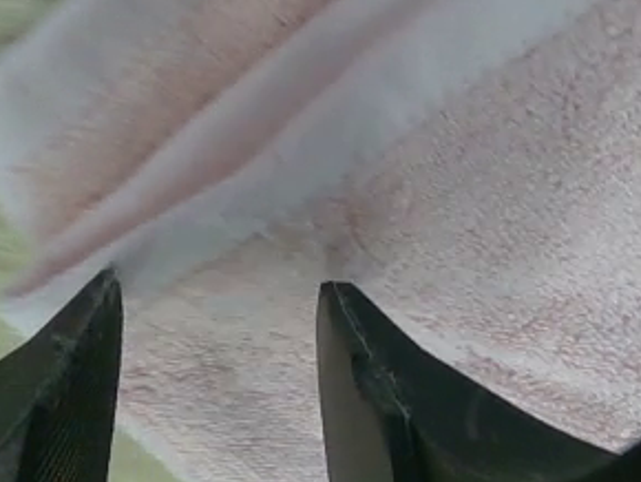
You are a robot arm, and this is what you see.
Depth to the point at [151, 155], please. ~16.4 centimeters.
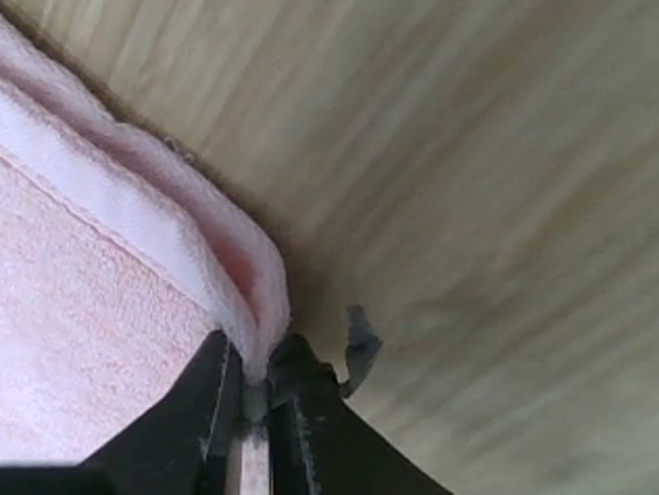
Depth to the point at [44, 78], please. ~14.8 centimeters.
